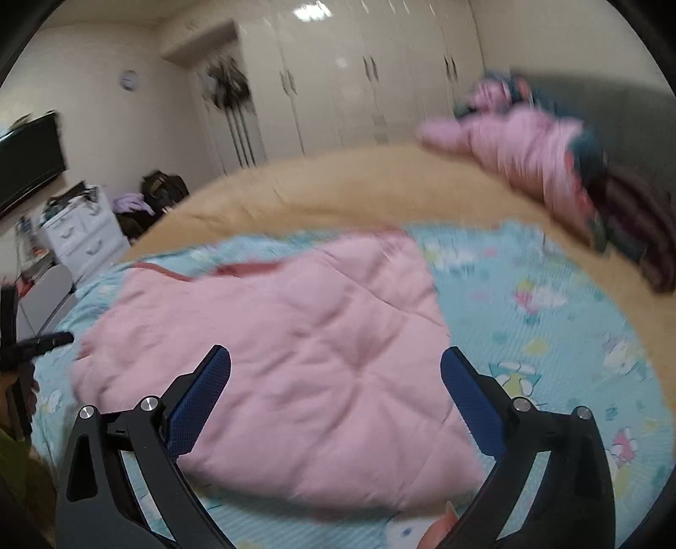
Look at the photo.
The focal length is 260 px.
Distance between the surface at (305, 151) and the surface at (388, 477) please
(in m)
Somewhere around 2.74 metres.
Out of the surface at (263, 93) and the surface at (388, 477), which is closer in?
The surface at (388, 477) sits closer.
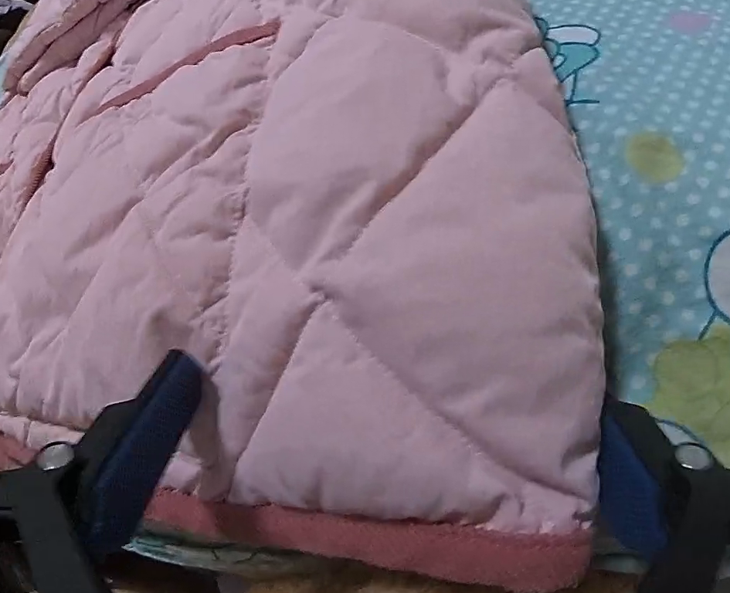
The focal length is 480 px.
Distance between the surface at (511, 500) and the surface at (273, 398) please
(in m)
Somewhere around 0.06 metres.
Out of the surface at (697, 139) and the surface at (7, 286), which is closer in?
The surface at (697, 139) sits closer.
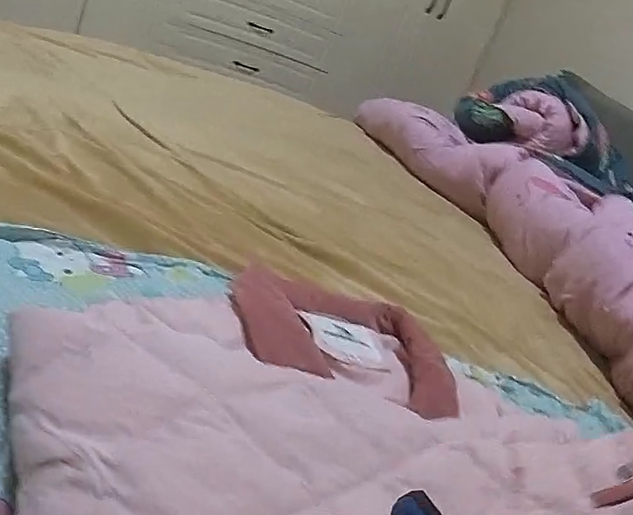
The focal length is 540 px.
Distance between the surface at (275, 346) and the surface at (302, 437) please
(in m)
Somewhere around 0.12 metres.
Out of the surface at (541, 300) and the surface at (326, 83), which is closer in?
The surface at (541, 300) sits closer.
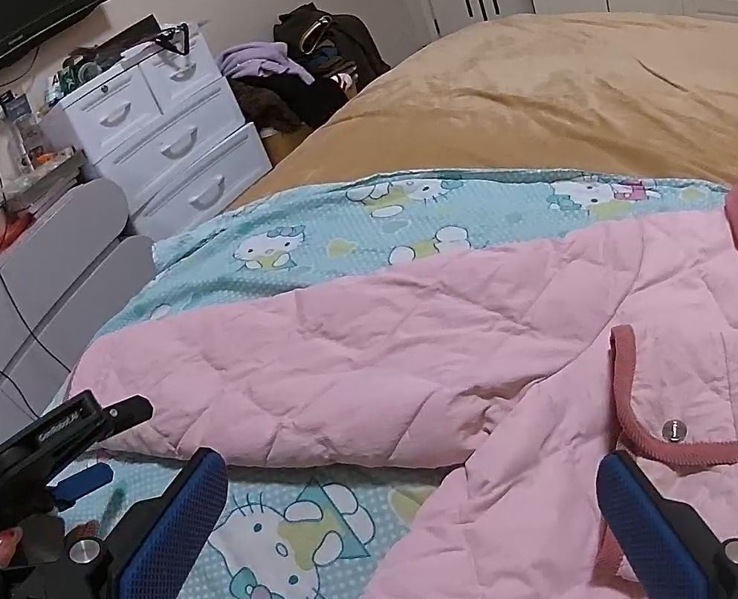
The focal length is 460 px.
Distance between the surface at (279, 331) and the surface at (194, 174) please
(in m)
Somewhere around 1.16 metres.
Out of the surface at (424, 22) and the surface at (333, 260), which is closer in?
The surface at (333, 260) sits closer.
